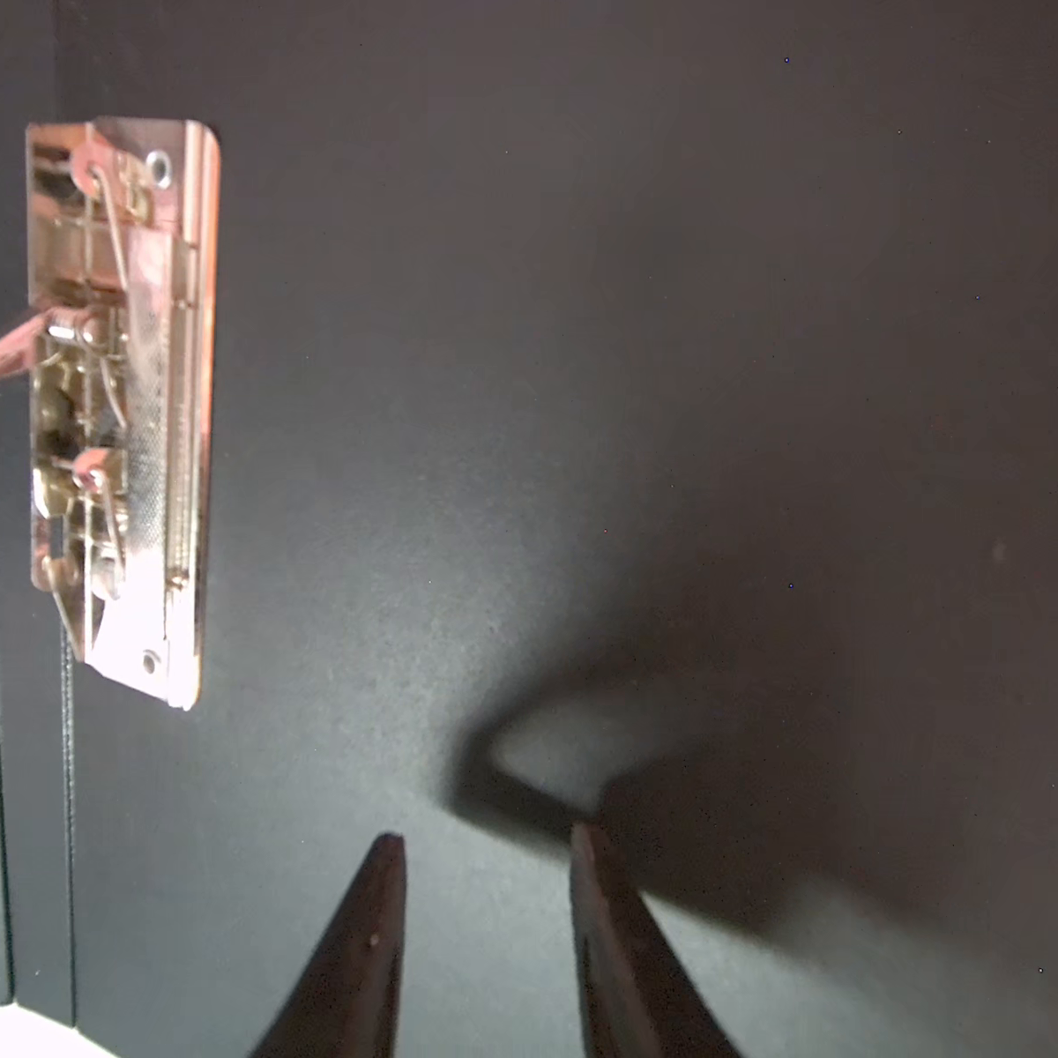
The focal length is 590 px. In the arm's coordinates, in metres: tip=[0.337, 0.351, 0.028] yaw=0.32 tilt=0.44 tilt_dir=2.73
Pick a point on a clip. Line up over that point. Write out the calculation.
Clip: pixel (125, 413)
Spot straight below the gripper: (496, 820)
Gap right in the image ≈ -0.071 m
Gap up in the image ≈ 0.066 m
Image right, in the arm's axes = (cos(yaw), sin(yaw)) = (cos(0.32), sin(0.32)) = (0.949, 0.315)
Image up, in the arm's axes = (-sin(yaw), cos(yaw)) = (-0.315, 0.949)
Move = gap right × image right + gap up × image up = -0.071 × (0.949, 0.315) + 0.066 × (-0.315, 0.949) = (-0.088, 0.040) m
Goal = tip + move = (0.337, 0.351) + (-0.088, 0.040) = (0.249, 0.391) m
Distance to move = √((-0.088)² + 0.040²) = 0.097 m
Already lined up (within 0.02 m)? 0.097 ≥ 0.02, so no
